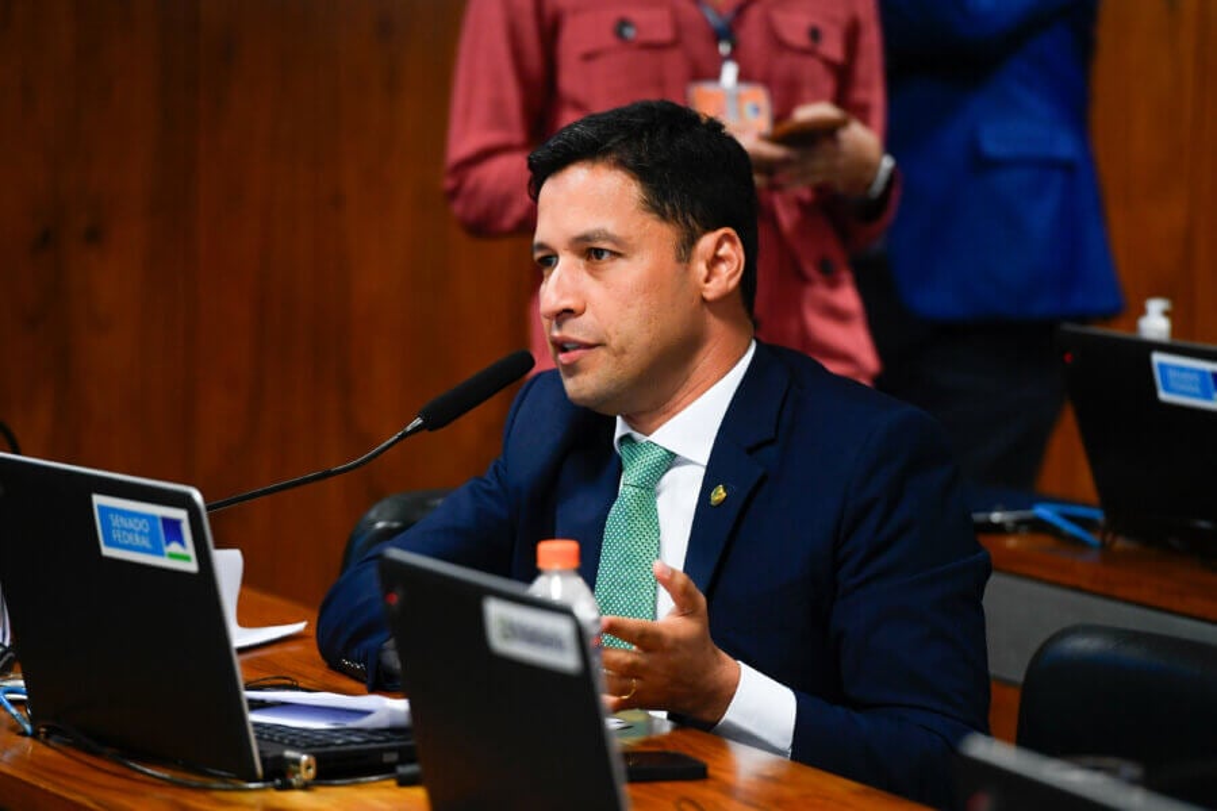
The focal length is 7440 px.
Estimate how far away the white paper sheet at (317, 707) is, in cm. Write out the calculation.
Edges: (249, 707), (409, 715)
Actual size parallel to the image plane ≈ 13.2 cm
Size in the image = sqrt((409 - 249)^2 + (715 - 707)^2) = 160 px
Depth = focal length * actual size / size in the image = 7440 * 13.2 / 160 = 613.8 cm
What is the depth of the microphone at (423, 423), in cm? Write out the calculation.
Edges: (210, 514), (530, 353)
Actual size parallel to the image plane ≈ 30.6 cm
Size in the image = sqrt((530 - 210)^2 + (514 - 353)^2) = 358 px
Depth = focal length * actual size / size in the image = 7440 * 30.6 / 358 = 635.9 cm
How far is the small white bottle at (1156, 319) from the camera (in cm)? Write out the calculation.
Edges: (1155, 297), (1155, 341)
Actual size parallel to the image plane ≈ 4.1 cm
Size in the image = 341 - 297 = 44 px
Depth = focal length * actual size / size in the image = 7440 * 4.1 / 44 = 693.3 cm
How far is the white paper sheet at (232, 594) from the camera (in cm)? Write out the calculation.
Edges: (235, 548), (262, 646)
Actual size parallel to the image plane ≈ 8.7 cm
Size in the image = sqrt((262 - 235)^2 + (646 - 548)^2) = 102 px
Depth = focal length * actual size / size in the image = 7440 * 8.7 / 102 = 634.6 cm
